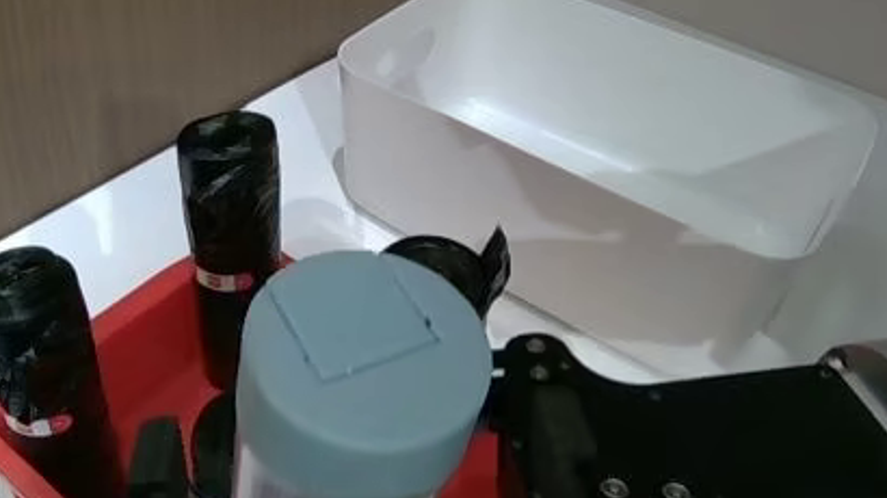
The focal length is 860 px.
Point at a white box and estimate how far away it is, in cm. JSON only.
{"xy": [658, 169], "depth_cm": 63.2}
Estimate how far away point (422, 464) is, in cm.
15.2
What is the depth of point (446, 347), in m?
0.165
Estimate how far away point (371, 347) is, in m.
0.163
